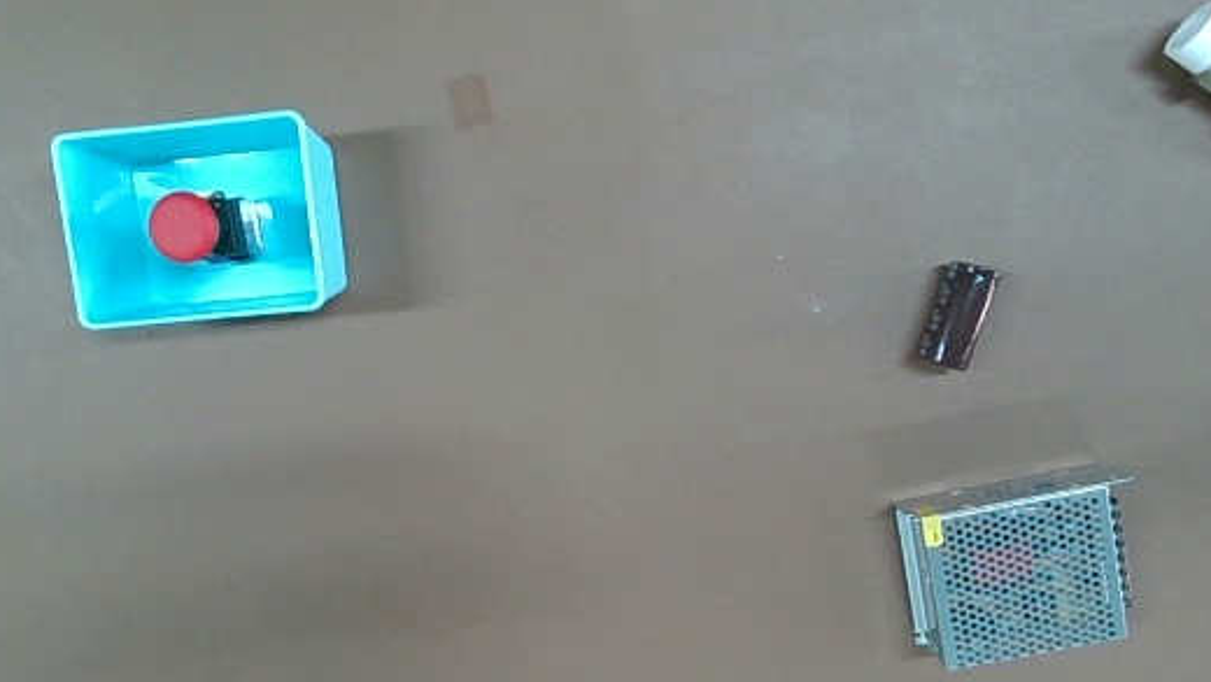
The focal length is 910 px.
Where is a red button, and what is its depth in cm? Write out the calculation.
Pixel: (182, 222)
Edges: (185, 192), (185, 261)
Apparent span = 261 − 192 = 69 px
True span ≈ 3.8 cm
Distance = focal length × true span ÷ apparent span = 910 × 3.8 ÷ 69 = 50.1 cm
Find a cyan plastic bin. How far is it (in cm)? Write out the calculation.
Pixel: (264, 159)
Edges: (67, 235), (338, 206)
Apparent span = √((338 − 67)² + (235 − 206)²) = 273 px
True span ≈ 15.1 cm
Distance = focal length × true span ÷ apparent span = 910 × 15.1 ÷ 273 = 50.3 cm
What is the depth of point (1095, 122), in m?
0.527
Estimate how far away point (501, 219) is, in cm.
55.5
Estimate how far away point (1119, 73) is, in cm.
52.3
